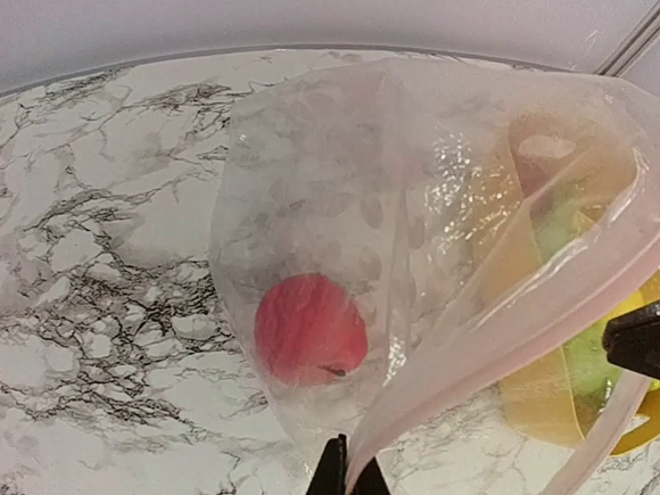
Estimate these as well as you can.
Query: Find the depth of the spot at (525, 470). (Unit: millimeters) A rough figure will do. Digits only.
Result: 302
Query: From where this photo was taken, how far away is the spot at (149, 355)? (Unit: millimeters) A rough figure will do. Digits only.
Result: 295
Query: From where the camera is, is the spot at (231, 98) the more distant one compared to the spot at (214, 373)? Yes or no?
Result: Yes.
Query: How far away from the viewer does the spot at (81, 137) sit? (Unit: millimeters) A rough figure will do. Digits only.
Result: 360
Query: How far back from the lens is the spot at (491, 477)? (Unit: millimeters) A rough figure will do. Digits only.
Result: 297
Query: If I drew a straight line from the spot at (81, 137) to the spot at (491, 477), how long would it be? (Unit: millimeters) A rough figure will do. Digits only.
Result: 554
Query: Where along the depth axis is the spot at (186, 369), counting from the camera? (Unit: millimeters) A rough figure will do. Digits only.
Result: 297
